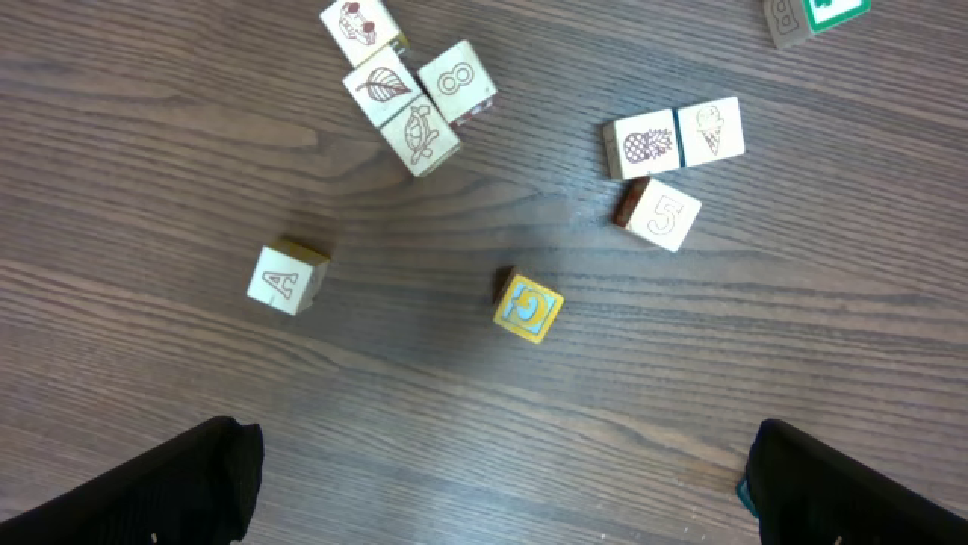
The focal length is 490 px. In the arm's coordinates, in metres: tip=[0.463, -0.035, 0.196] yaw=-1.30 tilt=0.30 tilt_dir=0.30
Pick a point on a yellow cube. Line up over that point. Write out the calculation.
Yellow cube: at (530, 305)
Spot straight below the gripper: (487, 279)
Offset right in the picture ≈ 0.023 m
Offset up in the picture ≈ -0.008 m
Picture right, in the arm's axes = (cos(yaw), sin(yaw)) = (cos(-1.30), sin(-1.30)) = (0.267, -0.964)
Picture up, in the arm's axes = (-sin(yaw), cos(yaw)) = (0.964, 0.267)
Move = offset right · picture right + offset up · picture up = 0.023 · (0.267, -0.964) + (-0.008) · (0.964, 0.267) = (-0.002, -0.024) m
Goal = tip + move = (0.463, -0.035) + (-0.002, -0.024) = (0.461, -0.059) m
Length of the move = √((-0.002)² + (-0.024)²) = 0.024 m
Already lined up (within 0.02 m)? 0.024 ≥ 0.02, so no
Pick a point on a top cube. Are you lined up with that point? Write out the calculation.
Top cube: at (371, 29)
Spot straight below the gripper: (487, 279)
Offset right in the picture ≈ -0.059 m
Offset up in the picture ≈ 0.131 m
Picture right, in the arm's axes = (cos(yaw), sin(yaw)) = (cos(-1.30), sin(-1.30)) = (0.267, -0.964)
Picture up, in the arm's axes = (-sin(yaw), cos(yaw)) = (0.964, 0.267)
Move = offset right · picture right + offset up · picture up = -0.059 · (0.267, -0.964) + 0.131 · (0.964, 0.267) = (0.111, 0.092) m
Goal = tip + move = (0.463, -0.035) + (0.111, 0.092) = (0.574, 0.057) m
Length of the move = √(0.111² + 0.092²) = 0.144 m
Lined up (within 0.02 m)? 0.144 ≥ 0.02, so no
